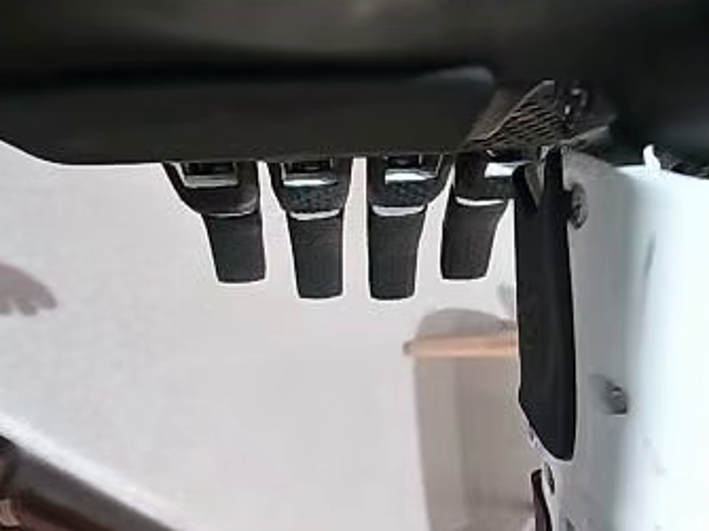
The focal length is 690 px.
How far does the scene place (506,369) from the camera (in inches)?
50.07

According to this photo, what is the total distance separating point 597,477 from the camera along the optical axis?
0.276 ft

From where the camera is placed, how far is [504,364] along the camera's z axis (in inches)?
49.86

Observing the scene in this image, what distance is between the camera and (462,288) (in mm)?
1187

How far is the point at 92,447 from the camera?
65.7 centimetres

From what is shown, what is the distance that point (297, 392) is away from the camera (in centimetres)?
86.8

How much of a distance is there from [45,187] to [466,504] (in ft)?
2.722

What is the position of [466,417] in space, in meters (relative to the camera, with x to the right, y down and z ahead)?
(0.193, 0.266, 1.157)

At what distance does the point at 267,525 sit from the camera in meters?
0.806

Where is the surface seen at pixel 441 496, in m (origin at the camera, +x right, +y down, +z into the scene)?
(0.140, 0.377, 1.077)

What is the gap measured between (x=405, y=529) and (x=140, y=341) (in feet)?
1.731

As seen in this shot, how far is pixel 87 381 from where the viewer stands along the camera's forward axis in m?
0.663

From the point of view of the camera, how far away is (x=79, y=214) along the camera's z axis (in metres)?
0.682

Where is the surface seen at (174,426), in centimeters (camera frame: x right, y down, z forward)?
(-19.6, 17.7, 72.8)

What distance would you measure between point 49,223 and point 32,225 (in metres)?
0.016

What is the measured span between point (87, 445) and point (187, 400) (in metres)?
0.121

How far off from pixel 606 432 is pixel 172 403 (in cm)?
70.0
